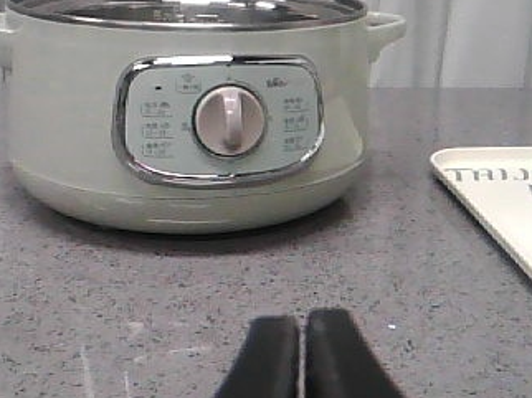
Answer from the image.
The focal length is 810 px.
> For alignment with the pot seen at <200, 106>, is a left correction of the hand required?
yes
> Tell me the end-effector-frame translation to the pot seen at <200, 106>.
left 4.6 cm; down 6.2 cm; forward 32.0 cm
